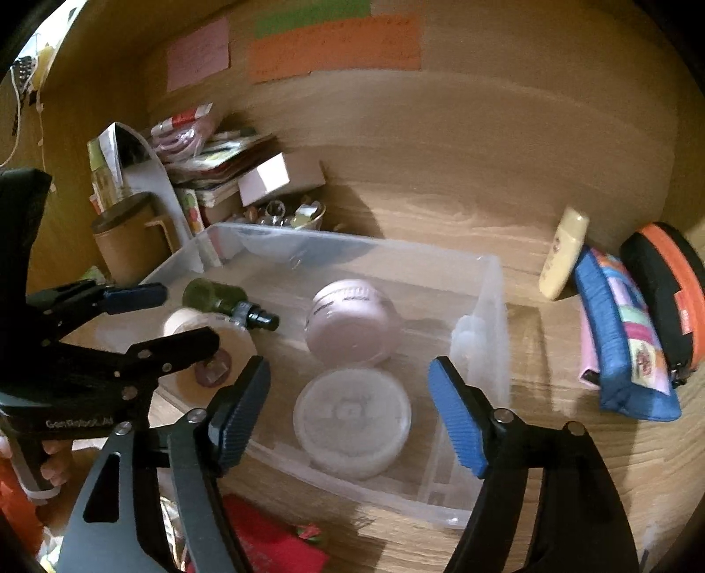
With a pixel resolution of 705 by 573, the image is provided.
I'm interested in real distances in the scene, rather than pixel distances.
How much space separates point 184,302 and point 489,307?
9.49 inches

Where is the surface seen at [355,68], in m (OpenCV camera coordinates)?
(0.007, -0.228, 0.209)

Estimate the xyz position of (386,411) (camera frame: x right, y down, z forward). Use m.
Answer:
(0.020, 0.064, 0.137)

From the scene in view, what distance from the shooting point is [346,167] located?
288mm

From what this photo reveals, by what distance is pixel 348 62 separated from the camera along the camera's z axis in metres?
0.206

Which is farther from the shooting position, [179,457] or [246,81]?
[246,81]

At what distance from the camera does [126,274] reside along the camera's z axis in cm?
24.4

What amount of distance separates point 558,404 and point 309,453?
7.34 inches

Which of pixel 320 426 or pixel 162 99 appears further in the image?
pixel 162 99

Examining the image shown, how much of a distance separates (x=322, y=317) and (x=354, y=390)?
46 mm

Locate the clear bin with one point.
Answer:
(494, 282)

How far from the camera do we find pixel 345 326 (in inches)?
6.23

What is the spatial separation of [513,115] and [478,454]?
275 millimetres

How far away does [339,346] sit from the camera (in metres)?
0.168

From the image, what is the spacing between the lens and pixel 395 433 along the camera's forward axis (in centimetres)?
12.7

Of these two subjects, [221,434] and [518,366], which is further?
[518,366]

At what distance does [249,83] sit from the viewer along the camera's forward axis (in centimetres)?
24.9

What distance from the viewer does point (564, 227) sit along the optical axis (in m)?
0.198
